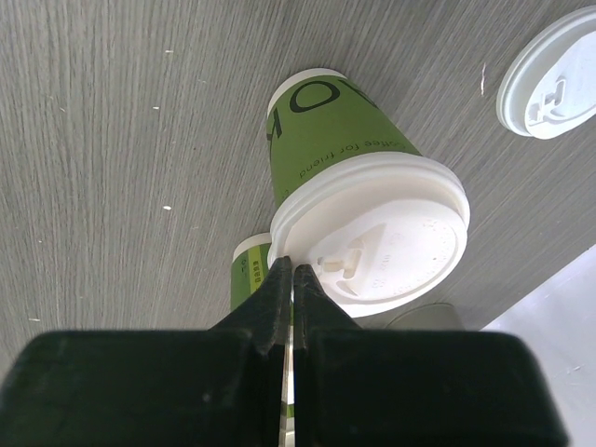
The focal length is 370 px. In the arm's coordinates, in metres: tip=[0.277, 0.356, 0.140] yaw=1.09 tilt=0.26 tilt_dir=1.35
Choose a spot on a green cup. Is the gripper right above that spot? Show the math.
Green cup: at (323, 123)
Going straight down, the gripper lands at: (248, 117)
Gap right in the picture ≈ 0.026 m
Gap up in the picture ≈ 0.033 m
Picture right, in the arm's axes = (cos(yaw), sin(yaw)) = (cos(1.09), sin(1.09)) = (0.462, 0.887)
Picture up, in the arm's axes = (-sin(yaw), cos(yaw)) = (-0.887, 0.462)
Move = gap right × picture right + gap up × picture up = 0.026 × (0.462, 0.887) + 0.033 × (-0.887, 0.462) = (-0.017, 0.038) m
Target = tip + move = (0.277, 0.356) + (-0.017, 0.038) = (0.260, 0.394) m
Length of the move = √((-0.017)² + 0.038²) = 0.042 m
Lined up (within 0.02 m)? 0.042 ≥ 0.02, so no
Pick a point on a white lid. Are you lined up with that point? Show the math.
White lid: at (547, 92)
Going straight down, the gripper lands at: (248, 117)
Gap right in the picture ≈ 0.200 m
Gap up in the picture ≈ 0.006 m
Picture right, in the arm's axes = (cos(yaw), sin(yaw)) = (cos(1.09), sin(1.09)) = (0.462, 0.887)
Picture up, in the arm's axes = (-sin(yaw), cos(yaw)) = (-0.887, 0.462)
Move = gap right × picture right + gap up × picture up = 0.200 × (0.462, 0.887) + 0.006 × (-0.887, 0.462) = (0.087, 0.180) m
Target = tip + move = (0.277, 0.356) + (0.087, 0.180) = (0.364, 0.536) m
Length of the move = √(0.087² + 0.180²) = 0.200 m
Lined up (within 0.02 m)? 0.200 ≥ 0.02, so no
